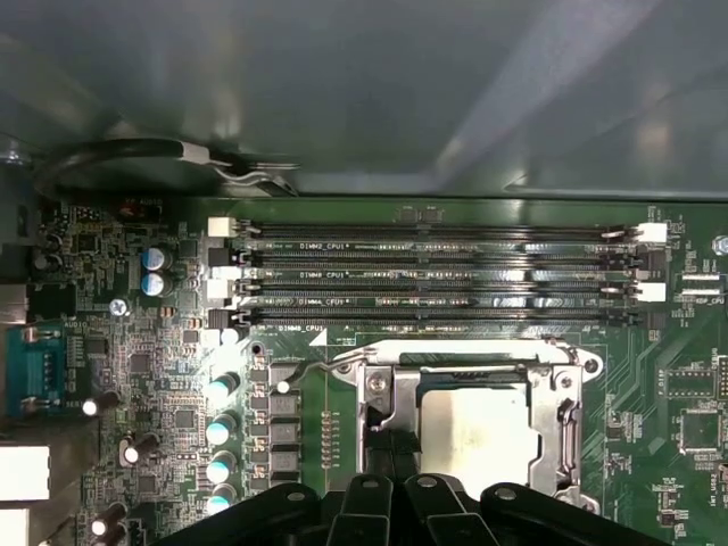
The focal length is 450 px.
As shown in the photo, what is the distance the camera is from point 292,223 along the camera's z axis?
16.6cm

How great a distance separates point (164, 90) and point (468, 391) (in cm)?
13.3

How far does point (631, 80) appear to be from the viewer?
2.89 inches

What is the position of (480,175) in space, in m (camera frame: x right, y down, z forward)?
(0.037, -0.033, 0.143)

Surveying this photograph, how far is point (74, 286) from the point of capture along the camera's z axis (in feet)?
0.540

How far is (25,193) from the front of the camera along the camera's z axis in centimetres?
12.3

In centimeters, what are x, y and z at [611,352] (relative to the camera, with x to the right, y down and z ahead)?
(9.6, 2.8, 17.3)

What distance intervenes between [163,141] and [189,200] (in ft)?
0.180

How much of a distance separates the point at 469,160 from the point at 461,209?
0.138 ft

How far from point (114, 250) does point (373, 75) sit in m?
0.131

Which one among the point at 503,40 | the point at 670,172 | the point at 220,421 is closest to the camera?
the point at 503,40

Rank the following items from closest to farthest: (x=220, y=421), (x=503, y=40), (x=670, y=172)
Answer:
(x=503, y=40) → (x=670, y=172) → (x=220, y=421)

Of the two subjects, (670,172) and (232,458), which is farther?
(232,458)

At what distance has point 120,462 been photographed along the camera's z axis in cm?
16.4

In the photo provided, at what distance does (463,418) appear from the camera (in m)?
0.163

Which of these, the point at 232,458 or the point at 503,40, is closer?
the point at 503,40

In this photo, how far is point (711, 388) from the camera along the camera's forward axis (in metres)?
0.175

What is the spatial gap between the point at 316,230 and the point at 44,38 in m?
0.105

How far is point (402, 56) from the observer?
7.1 cm

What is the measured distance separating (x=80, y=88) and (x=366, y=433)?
0.132m

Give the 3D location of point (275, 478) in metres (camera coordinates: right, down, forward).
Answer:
(-0.032, 0.073, 0.164)

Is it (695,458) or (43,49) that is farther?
(695,458)

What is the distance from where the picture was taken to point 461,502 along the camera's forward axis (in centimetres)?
10.7
